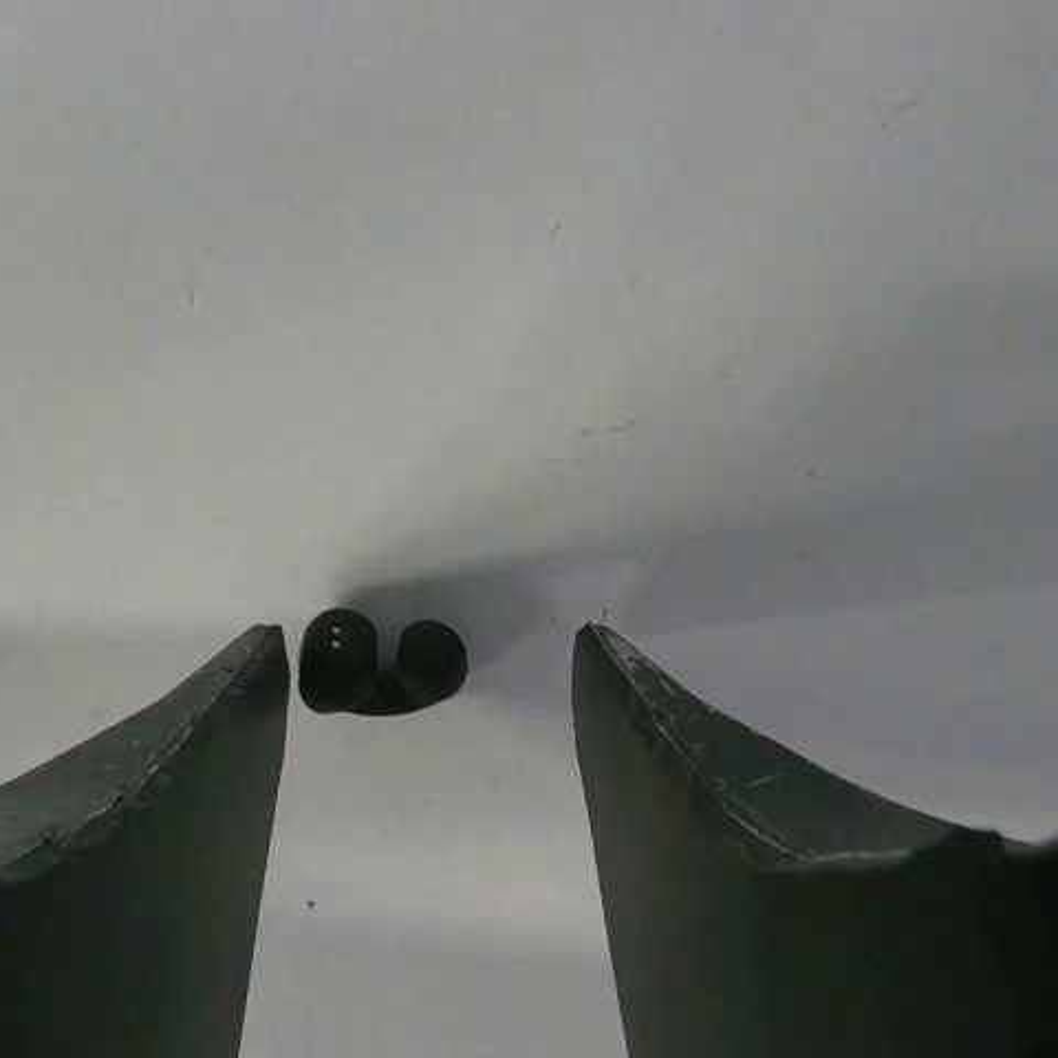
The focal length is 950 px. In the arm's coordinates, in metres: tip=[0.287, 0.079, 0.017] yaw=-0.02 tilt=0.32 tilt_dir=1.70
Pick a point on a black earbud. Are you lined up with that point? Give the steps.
Black earbud: at (349, 684)
Spot straight below the gripper: (429, 624)
Error right in the image: about -0.012 m
Error up in the image: about -0.006 m
Image right, in the arm's axes = (cos(yaw), sin(yaw)) = (cos(-0.02), sin(-0.02)) = (1.000, -0.020)
Image up, in the arm's axes = (-sin(yaw), cos(yaw)) = (0.020, 1.000)
Move = error right * image right + error up * image up = -0.012 * (1.000, -0.020) + (-0.006) * (0.020, 1.000) = (-0.012, -0.006) m
New position = tip + move = (0.287, 0.079) + (-0.012, -0.006) = (0.275, 0.073) m
Distance to move = sqrt((-0.012)^2 + (-0.006)^2) = 0.013 m
Lined up (within 0.02 m)? 0.013 < 0.02, so yes
